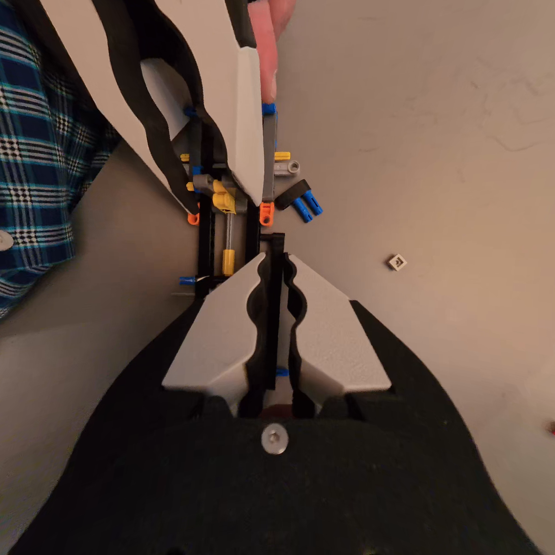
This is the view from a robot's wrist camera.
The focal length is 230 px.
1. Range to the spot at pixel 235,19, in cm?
7.9
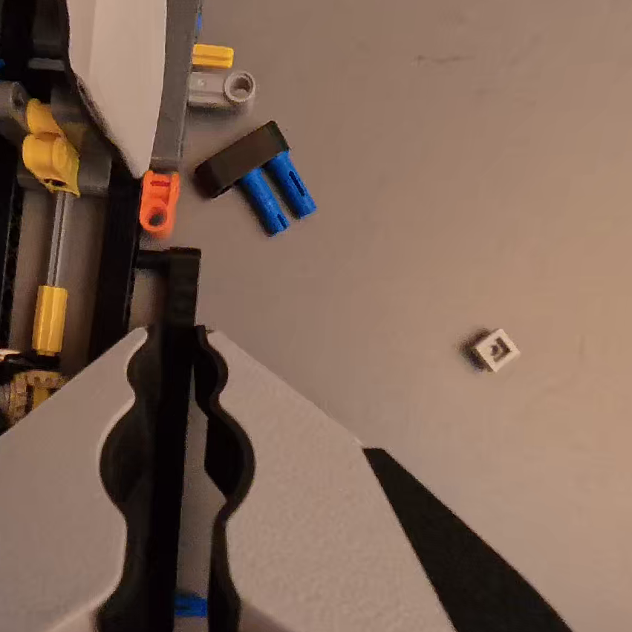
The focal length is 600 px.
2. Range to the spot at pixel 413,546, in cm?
8.0
